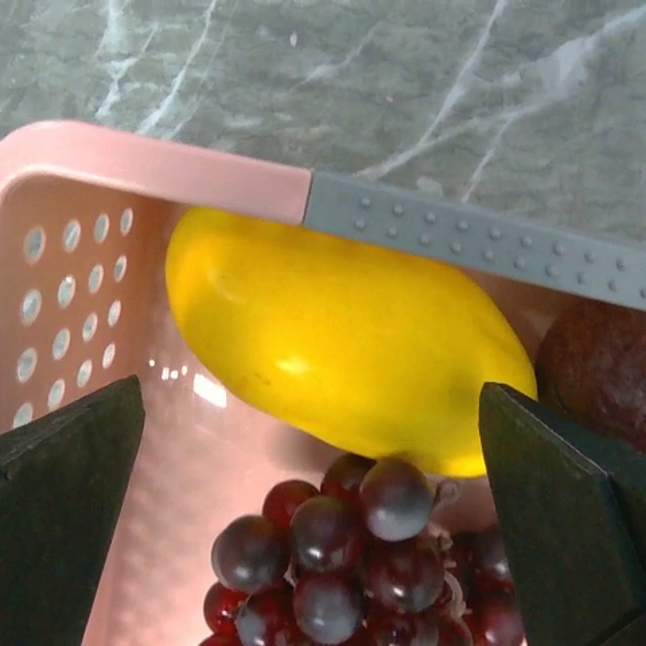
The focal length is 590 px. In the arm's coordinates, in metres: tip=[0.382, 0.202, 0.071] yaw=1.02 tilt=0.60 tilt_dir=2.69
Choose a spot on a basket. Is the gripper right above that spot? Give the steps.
Basket: at (98, 207)
Going straight down, the gripper lands at: (312, 388)
Error right in the image ≈ -0.055 m
Error up in the image ≈ 0.046 m
Image right, in the arm's axes = (cos(yaw), sin(yaw)) = (cos(1.02), sin(1.02)) = (0.523, 0.852)
Image up, in the arm's axes = (-sin(yaw), cos(yaw)) = (-0.852, 0.523)
Move = error right * image right + error up * image up = -0.055 * (0.523, 0.852) + 0.046 * (-0.852, 0.523) = (-0.068, -0.023) m
New position = tip + move = (0.382, 0.202) + (-0.068, -0.023) = (0.314, 0.179) m
Length of the move = sqrt((-0.068)^2 + (-0.023)^2) = 0.072 m
Lined up (within 0.02 m)? 0.072 >= 0.02, so no
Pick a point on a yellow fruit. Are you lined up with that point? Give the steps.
Yellow fruit: at (349, 333)
Going straight down, the gripper lands at: (312, 388)
Error right in the image ≈ 0.010 m
Error up in the image ≈ 0.014 m
Image right, in the arm's axes = (cos(yaw), sin(yaw)) = (cos(1.02), sin(1.02)) = (0.523, 0.852)
Image up, in the arm's axes = (-sin(yaw), cos(yaw)) = (-0.852, 0.523)
Move = error right * image right + error up * image up = 0.010 * (0.523, 0.852) + 0.014 * (-0.852, 0.523) = (-0.007, 0.016) m
New position = tip + move = (0.382, 0.202) + (-0.007, 0.016) = (0.375, 0.218) m
Length of the move = sqrt((-0.007)^2 + 0.016^2) = 0.017 m
Lined up (within 0.02 m)? 0.017 < 0.02, so yes
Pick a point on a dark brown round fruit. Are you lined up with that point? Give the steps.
Dark brown round fruit: at (638, 370)
Going straight down, the gripper lands at: (312, 388)
Error right in the image ≈ 0.087 m
Error up in the image ≈ 0.004 m
Image right, in the arm's axes = (cos(yaw), sin(yaw)) = (cos(1.02), sin(1.02)) = (0.523, 0.852)
Image up, in the arm's axes = (-sin(yaw), cos(yaw)) = (-0.852, 0.523)
Move = error right * image right + error up * image up = 0.087 * (0.523, 0.852) + 0.004 * (-0.852, 0.523) = (0.042, 0.076) m
New position = tip + move = (0.382, 0.202) + (0.042, 0.076) = (0.424, 0.278) m
Length of the move = sqrt(0.042^2 + 0.076^2) = 0.087 m
Lined up (within 0.02 m)? 0.087 >= 0.02, so no
